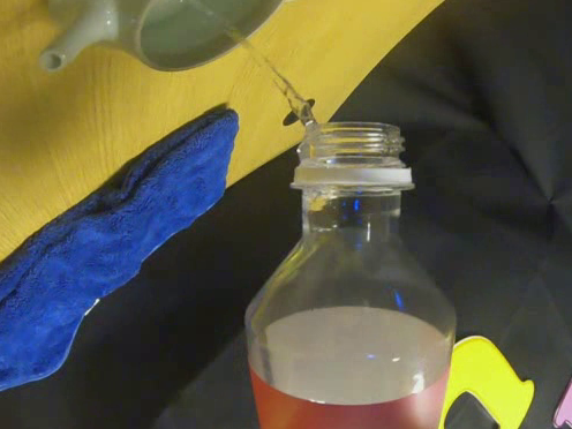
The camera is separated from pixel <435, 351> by 6.9 cm.
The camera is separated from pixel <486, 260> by 50.7 cm.
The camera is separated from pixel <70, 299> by 28.9 cm.
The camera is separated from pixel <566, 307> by 49.4 cm.
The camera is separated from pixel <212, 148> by 31.6 cm.
